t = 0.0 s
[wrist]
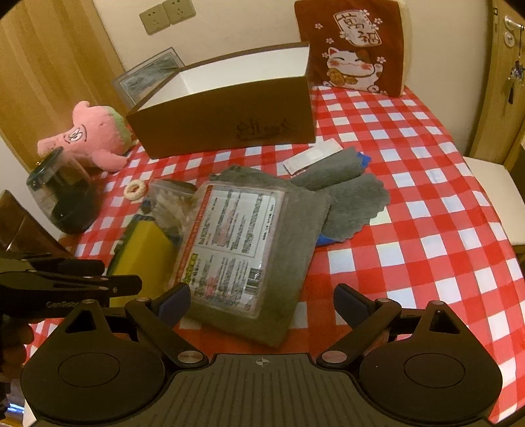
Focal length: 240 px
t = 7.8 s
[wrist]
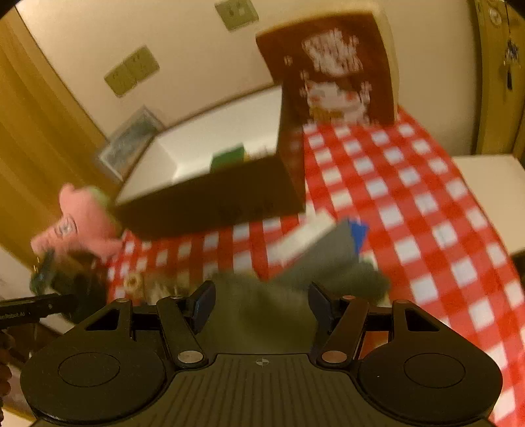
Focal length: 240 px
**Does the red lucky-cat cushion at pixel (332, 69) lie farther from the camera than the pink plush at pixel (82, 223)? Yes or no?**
No

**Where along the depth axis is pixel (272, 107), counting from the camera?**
0.452 m

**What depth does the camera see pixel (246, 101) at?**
0.444 m

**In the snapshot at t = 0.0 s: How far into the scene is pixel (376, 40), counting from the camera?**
0.327 m

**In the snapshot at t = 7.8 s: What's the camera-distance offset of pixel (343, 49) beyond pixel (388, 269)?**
0.049 m

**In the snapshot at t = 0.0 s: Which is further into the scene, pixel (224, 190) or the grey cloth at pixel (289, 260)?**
Pixel (224, 190)

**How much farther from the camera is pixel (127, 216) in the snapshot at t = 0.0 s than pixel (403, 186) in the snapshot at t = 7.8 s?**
0.080 m

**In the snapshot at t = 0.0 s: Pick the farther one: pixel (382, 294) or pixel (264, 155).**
Pixel (264, 155)

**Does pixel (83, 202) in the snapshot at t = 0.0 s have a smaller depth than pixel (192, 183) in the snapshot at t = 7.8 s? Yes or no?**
No

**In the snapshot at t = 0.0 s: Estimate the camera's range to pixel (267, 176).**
0.293 m

